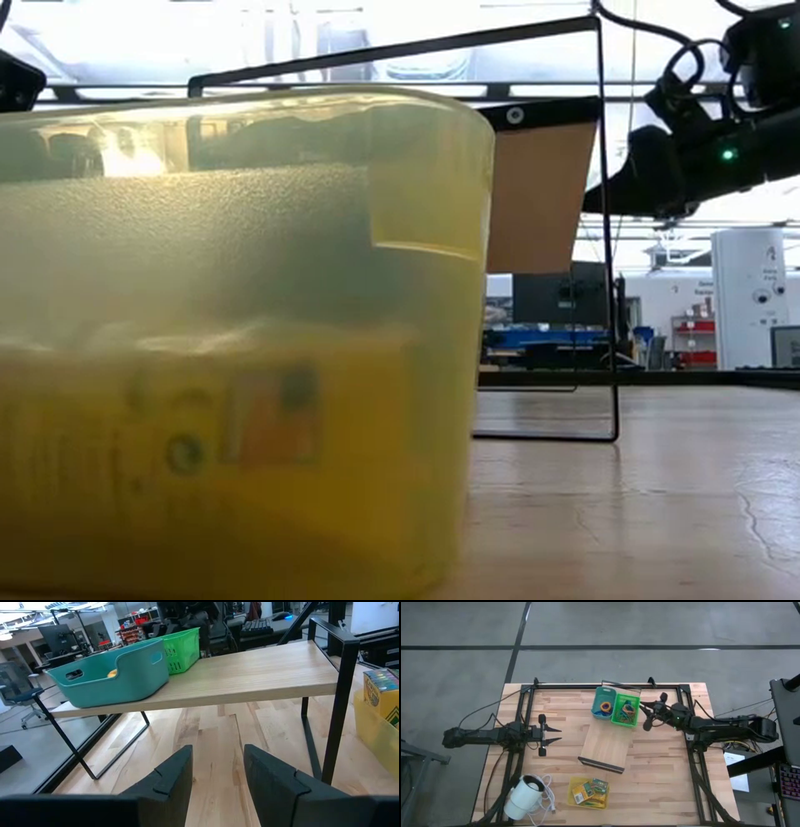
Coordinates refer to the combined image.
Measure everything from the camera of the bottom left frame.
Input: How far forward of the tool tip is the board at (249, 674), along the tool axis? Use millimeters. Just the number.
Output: 155
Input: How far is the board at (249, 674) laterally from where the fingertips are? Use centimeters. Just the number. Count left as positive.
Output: -4.9
